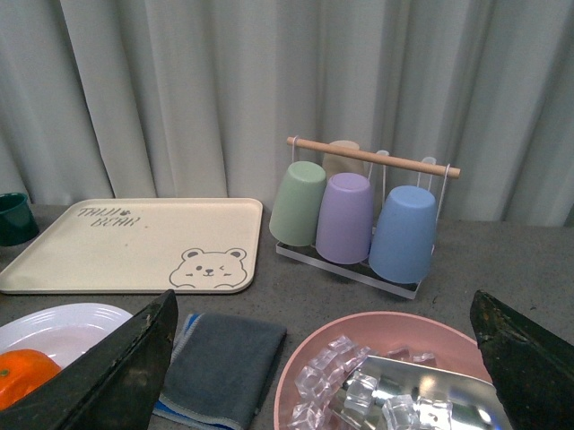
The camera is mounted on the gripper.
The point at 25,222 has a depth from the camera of 24.6 inches.
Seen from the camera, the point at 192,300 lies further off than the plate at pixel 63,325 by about 2.8 inches.
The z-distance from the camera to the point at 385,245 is 17.3 inches.
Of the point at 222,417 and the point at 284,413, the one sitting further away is the point at 222,417.
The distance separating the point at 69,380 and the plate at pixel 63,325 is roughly 17.5 inches.
